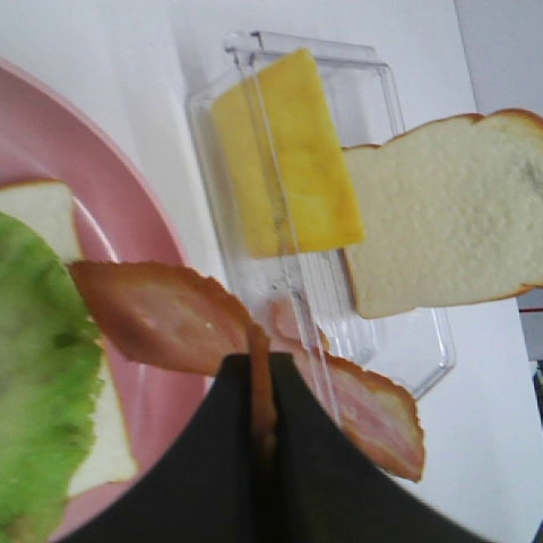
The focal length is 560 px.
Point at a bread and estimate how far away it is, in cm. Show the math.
Location: (473, 198)
Edges: (448, 119), (475, 303)
Size in pixels = sqrt((475 - 448)^2 + (303 - 119)^2) = 186 px
Real size: about 10.2 cm
Depth = focal length * real size / size in pixels = 560 * 10.2 / 186 = 30.7 cm
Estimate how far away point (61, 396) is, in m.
0.180
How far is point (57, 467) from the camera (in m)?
0.178
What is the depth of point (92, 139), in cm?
19.9
